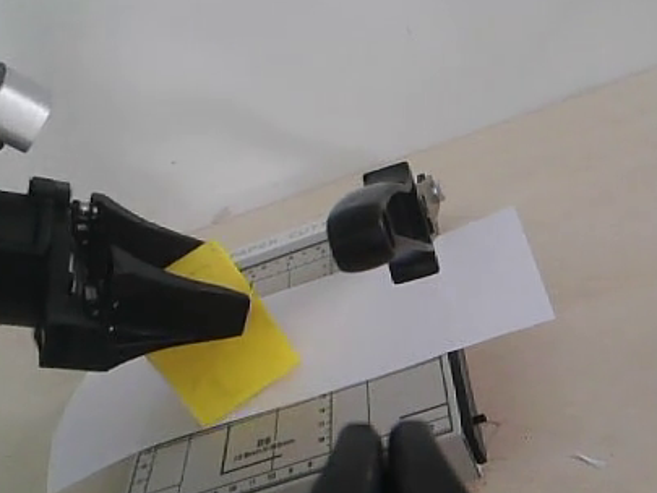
Find the depth of pixel [65, 247]. 362 millimetres
Find any paper and give the pixel. [424, 302]
From the viewpoint of this shot, is the yellow sticky note under 900 millimetres away? Yes or no? Yes
